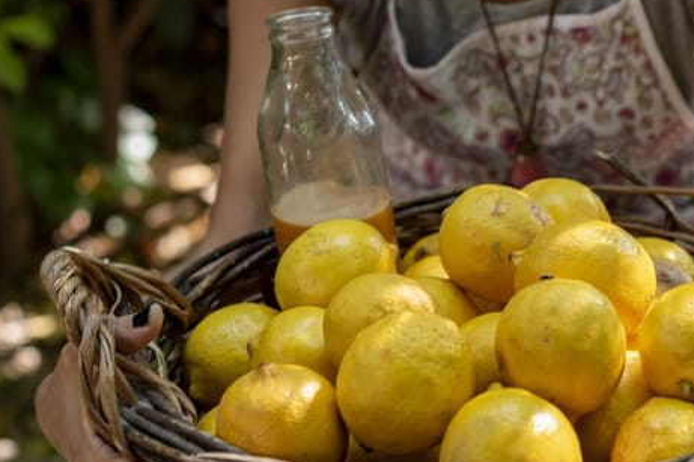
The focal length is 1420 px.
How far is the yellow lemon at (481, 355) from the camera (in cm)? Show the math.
Endpoints: (479, 314), (495, 384)
Actual size: about 5.5 cm
Size in the image = sqrt((495 - 479)^2 + (384 - 314)^2) = 72 px
Depth = focal length * actual size / size in the image = 1420 * 5.5 / 72 = 108.5 cm
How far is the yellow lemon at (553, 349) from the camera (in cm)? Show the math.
Endpoints: (569, 279), (570, 419)
Actual size: about 10.0 cm
Size in the image = sqrt((570 - 569)^2 + (419 - 279)^2) = 140 px
Depth = focal length * actual size / size in the image = 1420 * 10.0 / 140 = 101.4 cm
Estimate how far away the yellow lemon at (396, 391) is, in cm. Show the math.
Endpoints: (404, 310), (404, 454)
Actual size: about 10.2 cm
Size in the image = 454 - 310 = 144 px
Depth = focal length * actual size / size in the image = 1420 * 10.2 / 144 = 100.6 cm
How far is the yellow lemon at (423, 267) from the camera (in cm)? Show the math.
Endpoints: (403, 274), (449, 276)
Actual size: about 4.1 cm
Size in the image = sqrt((449 - 403)^2 + (276 - 274)^2) = 46 px
Depth = focal length * actual size / size in the image = 1420 * 4.1 / 46 = 126.6 cm
